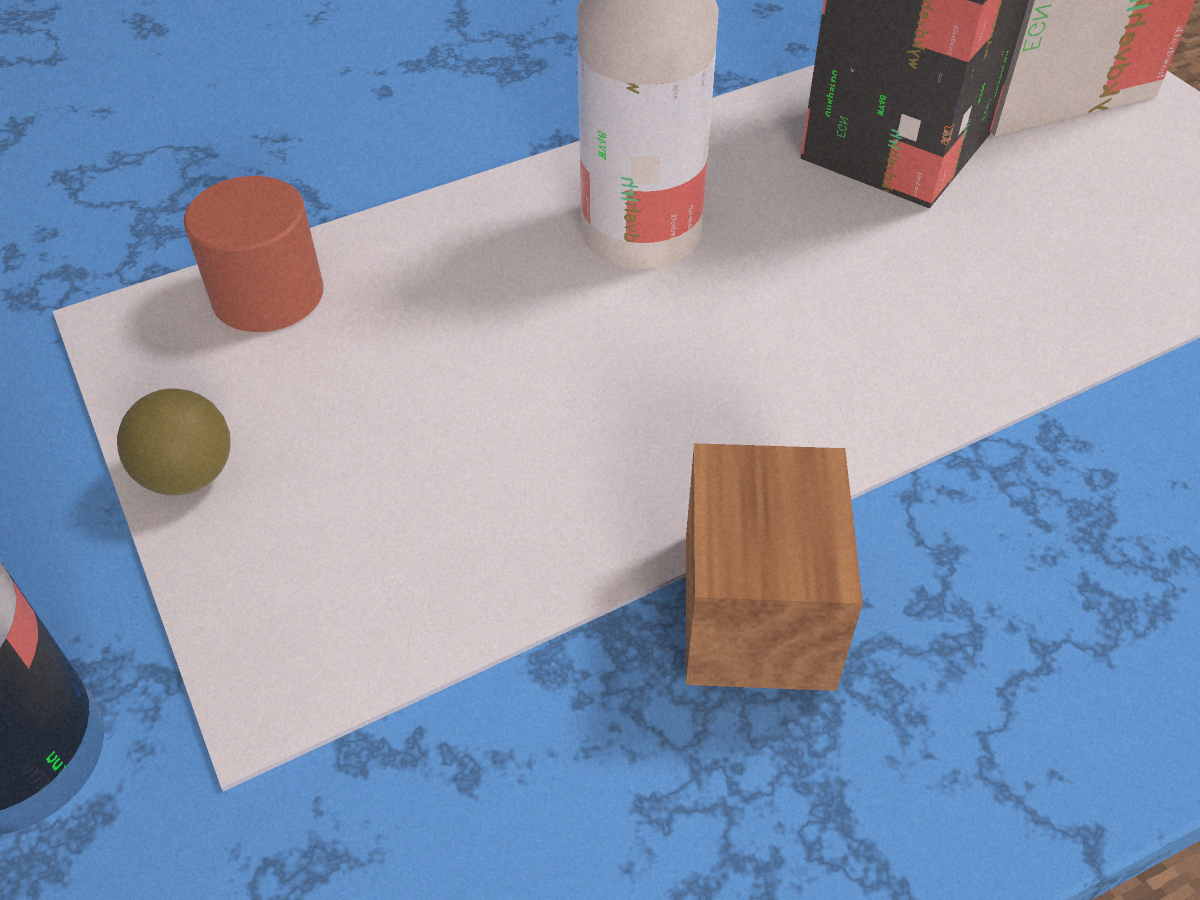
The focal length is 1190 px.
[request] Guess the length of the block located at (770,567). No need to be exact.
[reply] ~80 mm.
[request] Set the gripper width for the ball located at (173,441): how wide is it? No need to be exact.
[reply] ~38 mm.
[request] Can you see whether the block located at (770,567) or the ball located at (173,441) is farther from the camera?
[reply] The ball.
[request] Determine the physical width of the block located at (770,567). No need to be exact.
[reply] ~53 mm.
